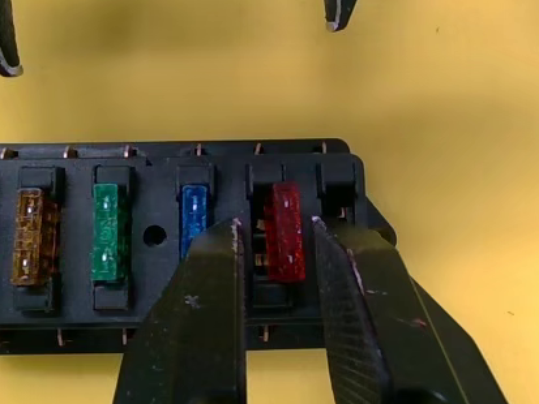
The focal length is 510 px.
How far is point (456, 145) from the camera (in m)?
0.137
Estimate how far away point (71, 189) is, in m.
0.109
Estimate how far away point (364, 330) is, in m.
0.064
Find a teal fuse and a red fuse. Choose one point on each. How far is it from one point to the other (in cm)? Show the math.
Teal fuse: at (108, 257), depth ≈ 10.0 cm
Red fuse: at (282, 214), depth ≈ 10.7 cm
Gap across the image ≈ 3.6 cm
Depth gap = 10.7 − 10.0 = 0.7 cm
Straight-line distance = √(gap across the image² + depth gap²) = √(3.6² + 0.7²) = 3.7 cm
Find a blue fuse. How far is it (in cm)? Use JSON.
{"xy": [193, 194], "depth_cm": 10.7}
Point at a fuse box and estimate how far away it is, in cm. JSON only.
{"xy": [63, 243], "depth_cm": 10.7}
